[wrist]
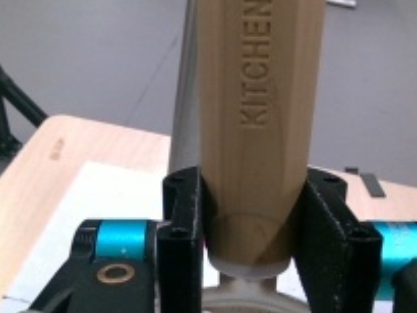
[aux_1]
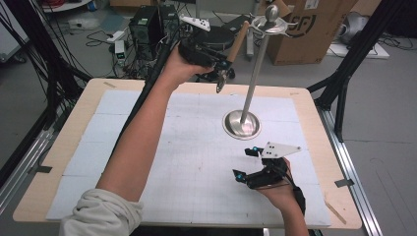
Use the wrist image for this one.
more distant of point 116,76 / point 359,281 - point 116,76
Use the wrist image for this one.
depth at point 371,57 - 2.38 meters
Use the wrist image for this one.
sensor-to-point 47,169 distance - 0.54 meters
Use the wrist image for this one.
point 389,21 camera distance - 2.84 meters
